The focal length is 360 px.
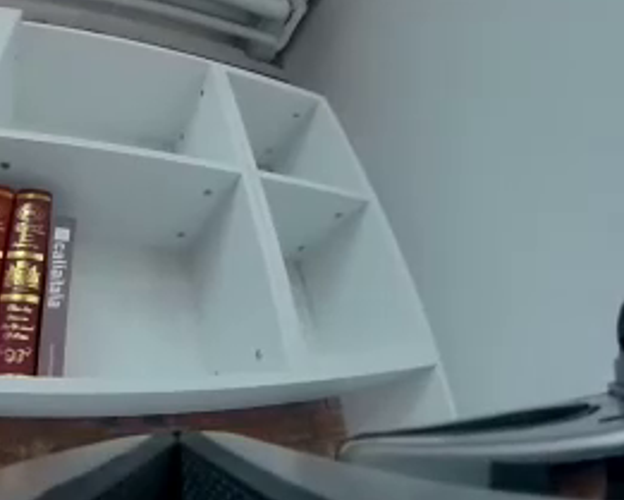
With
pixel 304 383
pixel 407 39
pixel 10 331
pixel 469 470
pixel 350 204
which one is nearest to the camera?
pixel 469 470

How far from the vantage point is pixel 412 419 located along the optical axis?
62.5 centimetres

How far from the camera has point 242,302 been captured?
514mm

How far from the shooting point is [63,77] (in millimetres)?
556

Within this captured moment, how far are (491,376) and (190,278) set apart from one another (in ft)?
2.407

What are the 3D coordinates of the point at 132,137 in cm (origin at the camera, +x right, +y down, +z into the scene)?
(-40.4, -27.3, 75.3)

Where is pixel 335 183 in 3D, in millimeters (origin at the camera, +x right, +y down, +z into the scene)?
(54, -144, 808)

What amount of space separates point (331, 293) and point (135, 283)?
403mm

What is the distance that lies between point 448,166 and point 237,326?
2.493 ft

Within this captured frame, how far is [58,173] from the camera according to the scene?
16.09 inches

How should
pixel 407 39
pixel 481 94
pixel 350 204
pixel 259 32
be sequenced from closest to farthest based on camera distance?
pixel 350 204 → pixel 481 94 → pixel 407 39 → pixel 259 32

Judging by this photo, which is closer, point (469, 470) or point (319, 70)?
point (469, 470)

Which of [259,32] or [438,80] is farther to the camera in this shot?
[259,32]

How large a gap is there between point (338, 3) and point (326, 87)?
1.147ft

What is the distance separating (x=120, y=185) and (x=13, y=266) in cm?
20.6

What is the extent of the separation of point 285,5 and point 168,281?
113.3cm

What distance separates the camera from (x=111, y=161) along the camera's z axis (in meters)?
0.433

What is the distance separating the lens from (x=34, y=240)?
0.354m

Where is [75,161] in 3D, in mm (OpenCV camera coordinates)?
(-309, -125, 406)

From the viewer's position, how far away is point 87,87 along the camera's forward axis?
600mm

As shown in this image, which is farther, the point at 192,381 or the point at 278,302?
the point at 278,302

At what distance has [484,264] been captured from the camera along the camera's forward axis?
3.026 feet

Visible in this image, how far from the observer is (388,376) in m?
0.576
